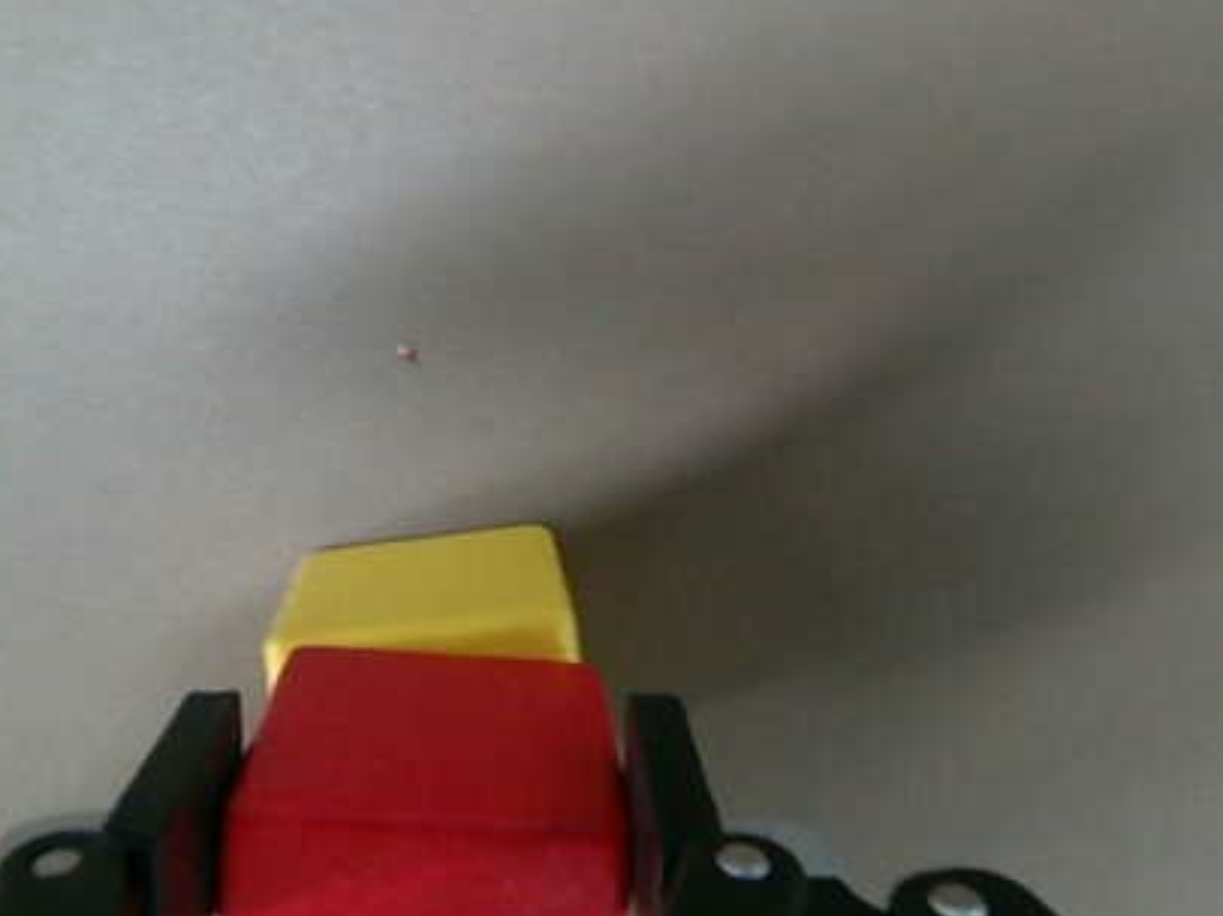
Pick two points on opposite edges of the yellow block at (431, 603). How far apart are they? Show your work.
Actual size ≈ 4.9 cm
Endpoints: (277, 617), (571, 591)
Apparent size = √((571 − 277)² + (617 − 591)²) = 295 px
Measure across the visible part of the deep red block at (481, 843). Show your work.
Actual size ≈ 4.6 cm
Endpoints: (224, 834), (627, 849)
Apparent size = √((627 − 224)² + (849 − 834)²) = 403 px
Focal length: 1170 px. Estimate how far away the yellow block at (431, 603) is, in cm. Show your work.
Distance = focal length × actual size / apparent size = 1170 × 4.9 / 295 = 19.4 cm
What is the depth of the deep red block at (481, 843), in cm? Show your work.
Distance = focal length × actual size / apparent size = 1170 × 4.6 / 403 = 13.4 cm
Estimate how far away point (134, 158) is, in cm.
22.4
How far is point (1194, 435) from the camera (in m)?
0.24
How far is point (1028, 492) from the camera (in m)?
0.24
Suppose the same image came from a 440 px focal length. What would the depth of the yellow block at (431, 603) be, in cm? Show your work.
Distance = focal length × actual size / apparent size = 440 × 4.9 / 295 = 7.3 cm
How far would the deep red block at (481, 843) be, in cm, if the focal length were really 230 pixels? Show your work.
Distance = focal length × actual size / apparent size = 230 × 4.6 / 403 = 2.6 cm
